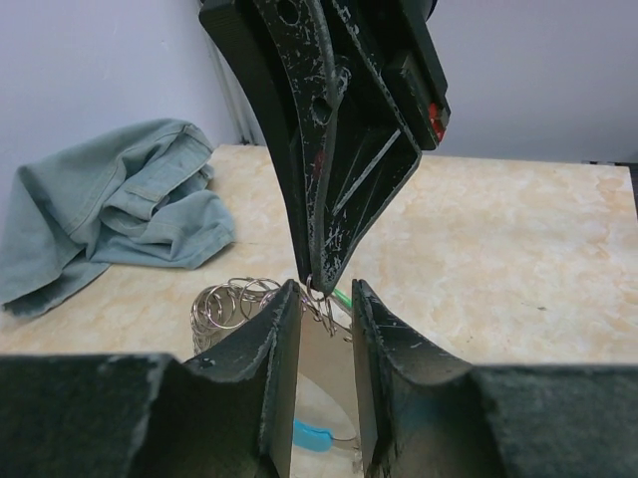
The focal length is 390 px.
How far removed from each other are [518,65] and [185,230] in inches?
20.73

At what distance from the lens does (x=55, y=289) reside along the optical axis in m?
0.497

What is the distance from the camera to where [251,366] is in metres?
0.070

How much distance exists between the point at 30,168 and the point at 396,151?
48.5cm

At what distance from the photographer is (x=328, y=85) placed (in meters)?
0.132

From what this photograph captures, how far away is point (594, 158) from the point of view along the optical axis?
0.590m

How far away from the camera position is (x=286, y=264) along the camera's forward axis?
0.477 m

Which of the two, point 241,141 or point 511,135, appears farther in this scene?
point 241,141

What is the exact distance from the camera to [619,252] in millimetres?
398

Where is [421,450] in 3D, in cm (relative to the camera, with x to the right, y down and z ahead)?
(1.4, 3.0, 5.5)

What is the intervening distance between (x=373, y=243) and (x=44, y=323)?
414mm

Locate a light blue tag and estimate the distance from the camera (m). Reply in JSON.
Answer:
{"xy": [311, 434], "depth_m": 0.286}

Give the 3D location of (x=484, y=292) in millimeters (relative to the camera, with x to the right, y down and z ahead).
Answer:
(161, 53, 389)

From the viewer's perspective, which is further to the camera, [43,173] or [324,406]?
[43,173]

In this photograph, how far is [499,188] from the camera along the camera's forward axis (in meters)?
0.521

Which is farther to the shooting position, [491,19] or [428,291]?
[491,19]

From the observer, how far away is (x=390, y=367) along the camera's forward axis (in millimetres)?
69
